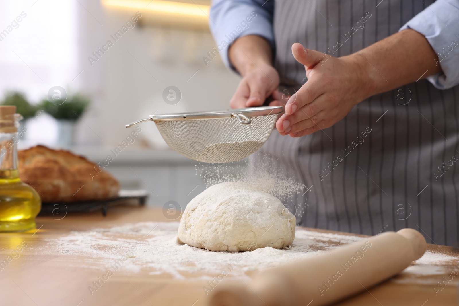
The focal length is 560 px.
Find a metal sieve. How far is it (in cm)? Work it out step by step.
Position in the image: (217, 132)
Opposite edges: (127, 127), (273, 127)
Span in the image = 273 - 127 = 146 px
Actual span: about 21.1 cm
Distance from the camera = focal length * actual span / span in the image = 560 * 21.1 / 146 = 80.9 cm
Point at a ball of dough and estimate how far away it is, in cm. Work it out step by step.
Position in the image: (236, 219)
Opposite edges: (182, 218), (295, 221)
Span in the image = sqrt((295 - 182)^2 + (221 - 218)^2) = 113 px
Actual span: about 15.0 cm
Distance from the camera = focal length * actual span / span in the image = 560 * 15.0 / 113 = 74.3 cm
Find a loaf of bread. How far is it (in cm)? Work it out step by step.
Position in the image: (65, 175)
Opposite edges: (19, 163), (117, 191)
Span in the image = sqrt((117 - 19)^2 + (191 - 163)^2) = 102 px
Actual span: about 18.4 cm
Distance from the camera = focal length * actual span / span in the image = 560 * 18.4 / 102 = 101.0 cm
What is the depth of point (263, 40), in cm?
107.1
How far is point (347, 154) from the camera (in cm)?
95.0
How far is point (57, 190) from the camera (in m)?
0.976
